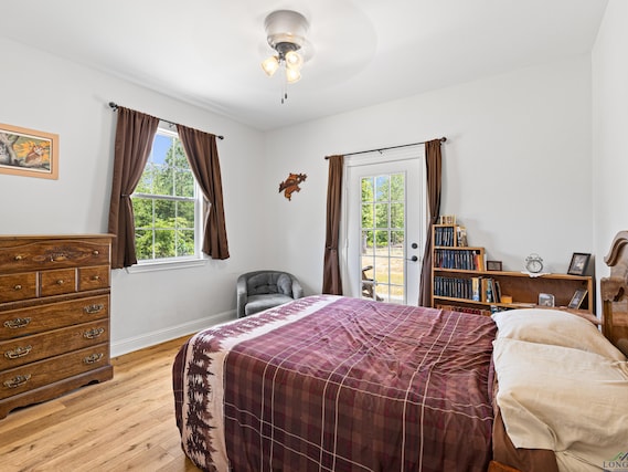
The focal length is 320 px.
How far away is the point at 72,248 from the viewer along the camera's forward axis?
2489mm

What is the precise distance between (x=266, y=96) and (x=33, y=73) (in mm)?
2124

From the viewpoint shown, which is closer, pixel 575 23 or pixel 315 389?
pixel 315 389

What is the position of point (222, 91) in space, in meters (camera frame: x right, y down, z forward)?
(-1.02, -1.59, 3.53)

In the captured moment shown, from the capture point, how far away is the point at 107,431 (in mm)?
2030

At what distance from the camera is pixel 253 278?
4.40 metres

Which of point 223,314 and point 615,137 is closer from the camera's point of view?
point 615,137

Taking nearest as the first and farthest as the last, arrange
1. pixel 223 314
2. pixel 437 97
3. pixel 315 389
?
pixel 315 389 < pixel 437 97 < pixel 223 314

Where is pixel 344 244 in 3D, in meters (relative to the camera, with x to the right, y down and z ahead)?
(0.40, 0.12, 4.27)

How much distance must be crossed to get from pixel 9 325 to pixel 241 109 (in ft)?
10.4

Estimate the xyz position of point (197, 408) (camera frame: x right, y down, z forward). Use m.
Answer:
(-0.62, 0.91, 1.69)

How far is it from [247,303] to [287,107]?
2462mm

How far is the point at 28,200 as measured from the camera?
2.62 meters

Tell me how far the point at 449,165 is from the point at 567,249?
132 cm

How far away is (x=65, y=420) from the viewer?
2130mm

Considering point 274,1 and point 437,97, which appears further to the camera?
point 437,97

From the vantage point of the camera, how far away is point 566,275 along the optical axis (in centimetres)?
288

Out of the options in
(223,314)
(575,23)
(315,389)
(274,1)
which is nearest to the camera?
(315,389)

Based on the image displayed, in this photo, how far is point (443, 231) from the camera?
3.43 m

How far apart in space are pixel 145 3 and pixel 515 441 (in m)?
3.03

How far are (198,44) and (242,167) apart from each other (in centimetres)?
208

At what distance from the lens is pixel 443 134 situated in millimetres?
3596

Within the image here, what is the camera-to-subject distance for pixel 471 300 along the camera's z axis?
10.5 ft
